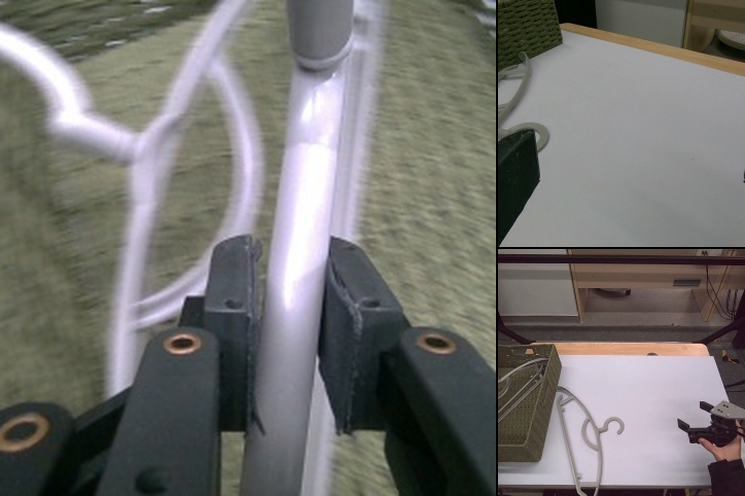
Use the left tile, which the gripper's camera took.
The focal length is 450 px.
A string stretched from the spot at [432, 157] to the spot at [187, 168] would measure 127 mm.
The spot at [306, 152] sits 104 mm from the camera.
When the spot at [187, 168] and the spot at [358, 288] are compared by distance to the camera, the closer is the spot at [358, 288].
